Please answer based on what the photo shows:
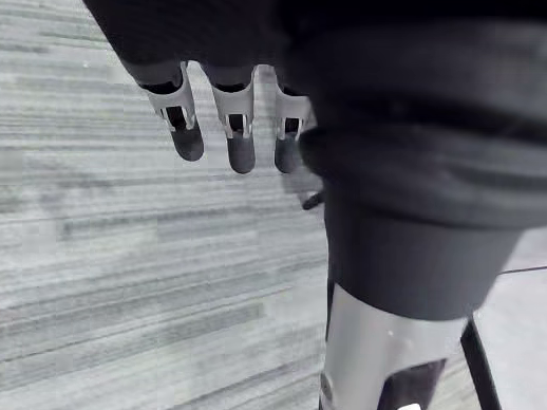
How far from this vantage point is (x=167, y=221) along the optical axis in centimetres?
58.9

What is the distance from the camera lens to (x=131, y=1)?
0.230ft

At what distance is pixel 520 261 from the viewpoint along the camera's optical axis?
0.749m

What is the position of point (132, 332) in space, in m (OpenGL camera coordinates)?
(-0.223, -0.203, -0.524)

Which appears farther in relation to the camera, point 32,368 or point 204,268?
point 204,268

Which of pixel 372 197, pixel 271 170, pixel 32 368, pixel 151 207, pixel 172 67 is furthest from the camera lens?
pixel 271 170

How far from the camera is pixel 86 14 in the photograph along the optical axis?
0.620 m

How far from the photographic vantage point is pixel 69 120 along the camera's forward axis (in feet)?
1.842

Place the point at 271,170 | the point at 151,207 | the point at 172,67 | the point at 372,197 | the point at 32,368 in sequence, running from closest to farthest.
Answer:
the point at 372,197, the point at 172,67, the point at 32,368, the point at 151,207, the point at 271,170

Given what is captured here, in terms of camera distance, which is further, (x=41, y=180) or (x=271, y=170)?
(x=271, y=170)

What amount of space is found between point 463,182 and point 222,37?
0.062 meters

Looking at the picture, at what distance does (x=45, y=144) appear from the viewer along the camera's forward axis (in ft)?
1.771

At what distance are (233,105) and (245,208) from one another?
0.509m

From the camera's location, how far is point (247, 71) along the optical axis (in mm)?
124

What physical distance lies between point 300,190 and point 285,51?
66.6 cm

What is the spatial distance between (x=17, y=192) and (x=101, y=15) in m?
0.548

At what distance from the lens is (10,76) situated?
541 millimetres

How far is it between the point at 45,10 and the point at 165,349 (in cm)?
61.6

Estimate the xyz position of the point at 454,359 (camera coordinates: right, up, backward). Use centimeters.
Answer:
(49.4, -42.3, -82.3)

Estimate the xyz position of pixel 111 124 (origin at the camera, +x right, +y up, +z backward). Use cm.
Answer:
(-28.1, 14.0, -58.8)

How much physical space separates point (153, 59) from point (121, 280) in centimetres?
51.6

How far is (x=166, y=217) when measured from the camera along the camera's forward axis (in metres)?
0.589

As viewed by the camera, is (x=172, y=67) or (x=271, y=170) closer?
(x=172, y=67)
